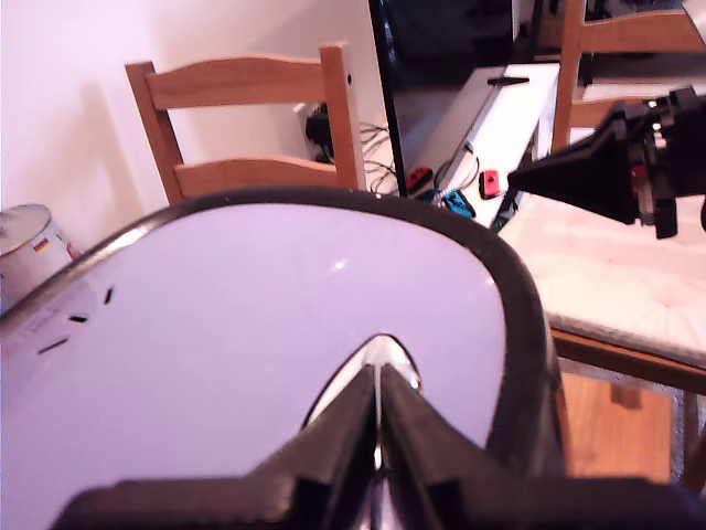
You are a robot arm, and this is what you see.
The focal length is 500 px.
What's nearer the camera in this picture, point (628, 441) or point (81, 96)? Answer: point (628, 441)
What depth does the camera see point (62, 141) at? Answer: roughly 618 millimetres
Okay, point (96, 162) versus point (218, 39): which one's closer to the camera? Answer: point (96, 162)
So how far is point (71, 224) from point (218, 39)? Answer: roughly 388 millimetres
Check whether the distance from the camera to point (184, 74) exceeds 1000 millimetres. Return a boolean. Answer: false
